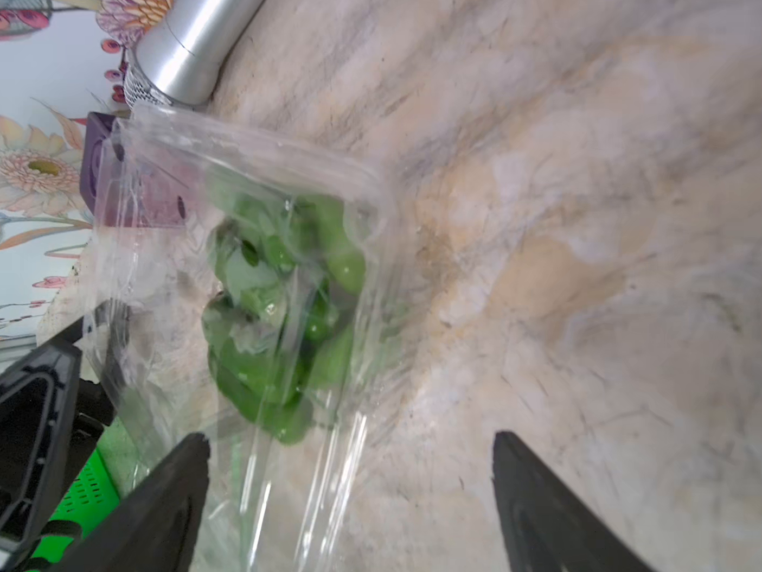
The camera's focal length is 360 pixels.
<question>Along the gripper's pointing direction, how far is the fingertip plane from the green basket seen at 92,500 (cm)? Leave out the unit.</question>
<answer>15.1</answer>
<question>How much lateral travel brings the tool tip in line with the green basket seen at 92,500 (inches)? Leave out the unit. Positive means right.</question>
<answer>-9.9</answer>
